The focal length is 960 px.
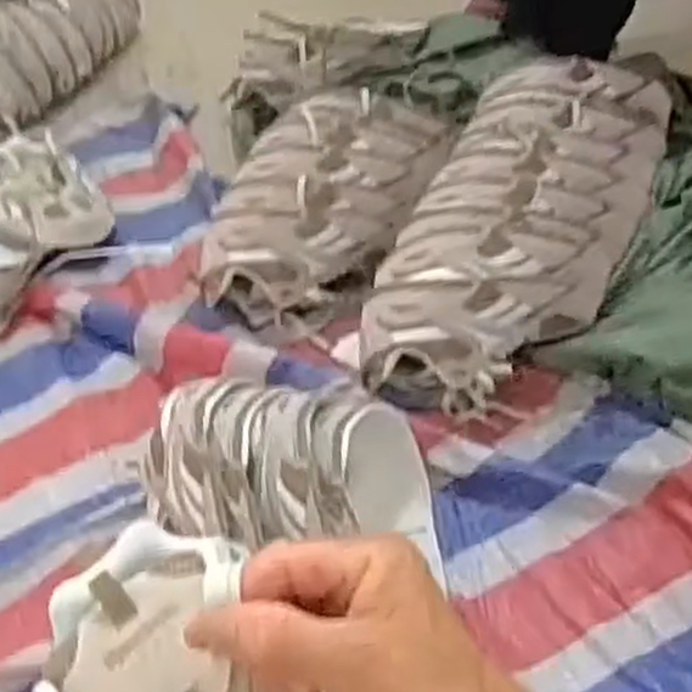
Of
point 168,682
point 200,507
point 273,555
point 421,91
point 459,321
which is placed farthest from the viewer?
point 421,91

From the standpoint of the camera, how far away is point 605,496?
94.0 centimetres

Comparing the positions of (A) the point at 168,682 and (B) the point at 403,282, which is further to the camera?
(B) the point at 403,282

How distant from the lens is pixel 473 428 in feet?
3.37

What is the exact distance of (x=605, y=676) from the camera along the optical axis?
81.9 cm

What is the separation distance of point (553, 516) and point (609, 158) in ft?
1.49

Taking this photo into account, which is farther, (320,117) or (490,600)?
(320,117)

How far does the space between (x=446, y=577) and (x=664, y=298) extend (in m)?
0.39

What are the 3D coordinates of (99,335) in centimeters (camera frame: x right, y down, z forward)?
(-28.6, -1.3, 109.9)

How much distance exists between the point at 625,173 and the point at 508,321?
28.9 centimetres

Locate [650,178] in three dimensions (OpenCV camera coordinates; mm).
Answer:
(353, -196, 1148)

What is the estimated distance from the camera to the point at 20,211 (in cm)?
119.1

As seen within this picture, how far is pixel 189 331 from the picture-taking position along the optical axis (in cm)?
105.7

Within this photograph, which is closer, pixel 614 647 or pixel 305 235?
pixel 614 647

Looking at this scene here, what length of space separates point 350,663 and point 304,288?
80.4cm

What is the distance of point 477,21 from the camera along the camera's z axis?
135.0 cm

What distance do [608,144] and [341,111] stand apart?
0.32 metres

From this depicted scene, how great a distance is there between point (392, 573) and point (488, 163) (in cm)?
83.1

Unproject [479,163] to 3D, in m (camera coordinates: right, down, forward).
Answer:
(0.150, -0.206, 1.098)

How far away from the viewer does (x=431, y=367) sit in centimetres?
96.4

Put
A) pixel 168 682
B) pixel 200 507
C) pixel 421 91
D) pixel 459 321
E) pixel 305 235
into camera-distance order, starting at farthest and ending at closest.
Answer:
pixel 421 91 → pixel 305 235 → pixel 459 321 → pixel 200 507 → pixel 168 682

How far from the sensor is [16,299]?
1.13 meters

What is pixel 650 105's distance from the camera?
1244mm
